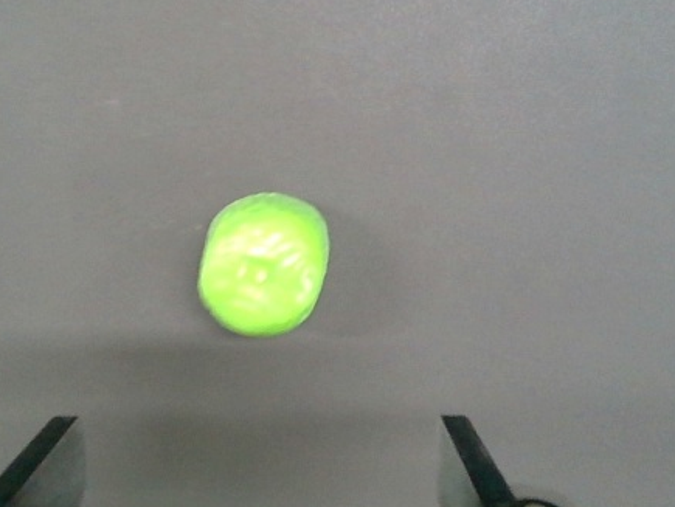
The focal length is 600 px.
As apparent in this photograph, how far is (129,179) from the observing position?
13.32 inches

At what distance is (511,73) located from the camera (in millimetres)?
344

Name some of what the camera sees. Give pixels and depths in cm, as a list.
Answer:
- apple (266, 264): 28.6 cm

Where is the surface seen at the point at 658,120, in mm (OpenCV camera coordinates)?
(183, -77, 354)

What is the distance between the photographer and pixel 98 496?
37.3cm

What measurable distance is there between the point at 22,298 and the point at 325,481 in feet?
0.711

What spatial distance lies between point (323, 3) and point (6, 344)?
0.903ft

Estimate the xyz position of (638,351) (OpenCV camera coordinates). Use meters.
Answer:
(0.181, 0.059, 0.379)

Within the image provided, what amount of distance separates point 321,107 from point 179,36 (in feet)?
0.295

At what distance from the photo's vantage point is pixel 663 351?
1.249 ft

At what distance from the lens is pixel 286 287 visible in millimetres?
290

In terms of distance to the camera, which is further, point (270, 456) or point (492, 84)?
point (270, 456)

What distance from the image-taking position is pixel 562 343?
37.5 cm

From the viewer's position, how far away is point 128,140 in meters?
0.334

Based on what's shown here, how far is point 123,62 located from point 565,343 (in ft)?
1.011

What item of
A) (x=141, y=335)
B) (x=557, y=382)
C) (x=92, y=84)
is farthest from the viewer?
(x=557, y=382)

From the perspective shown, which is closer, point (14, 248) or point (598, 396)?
point (14, 248)

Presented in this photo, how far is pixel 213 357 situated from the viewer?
0.361m
